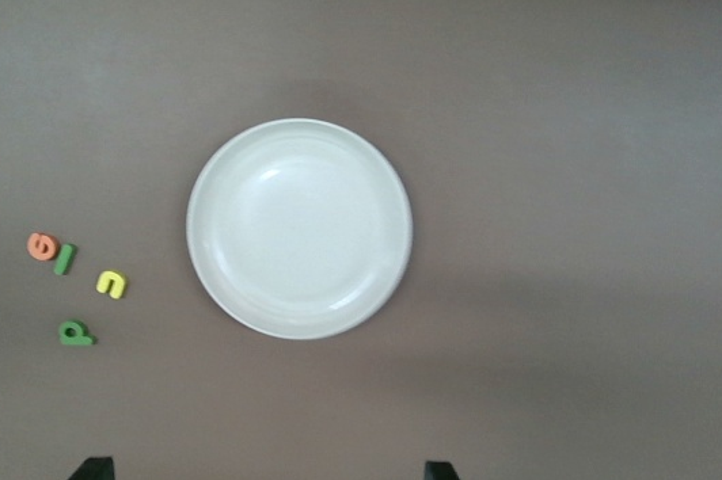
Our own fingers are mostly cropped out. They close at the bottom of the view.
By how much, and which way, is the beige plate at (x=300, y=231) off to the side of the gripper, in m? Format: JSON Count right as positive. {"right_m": 0.006}
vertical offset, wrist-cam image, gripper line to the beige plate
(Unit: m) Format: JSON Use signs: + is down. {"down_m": -0.068}
